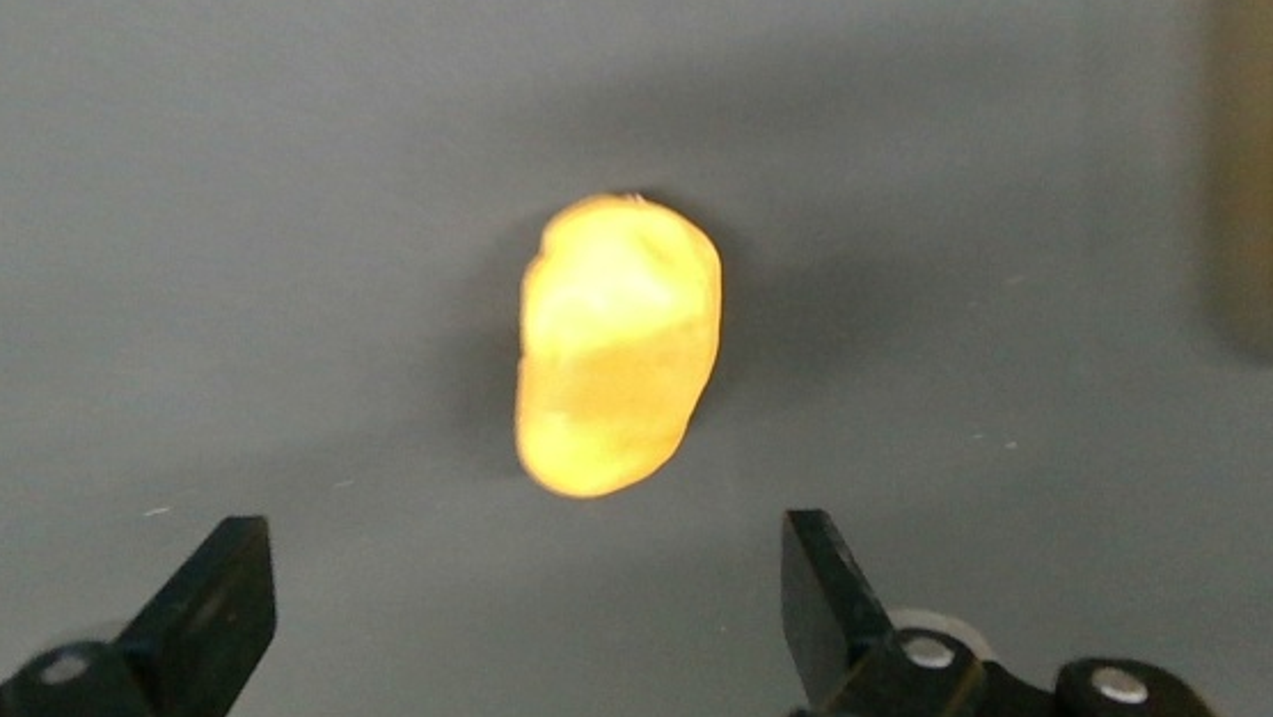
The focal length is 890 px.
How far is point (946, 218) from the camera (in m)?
0.293
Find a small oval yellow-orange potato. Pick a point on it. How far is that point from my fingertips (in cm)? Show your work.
Where the fingertips would meet: at (530, 572), depth ≈ 16.4 cm
Small oval yellow-orange potato: at (621, 282), depth ≈ 24.5 cm
Ahead = object depth - fingertip depth = 24.5 - 16.4 = 8.1 cm
Right of the fingertips ≈ 2.0 cm
Down from the fingertips ≈ -5.0 cm
Total distance = √(ahead² + right² + down²) = √(8.1² + 2.0² + (-5.0)²) = 9.7 cm
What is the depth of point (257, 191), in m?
0.280
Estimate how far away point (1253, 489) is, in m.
0.332
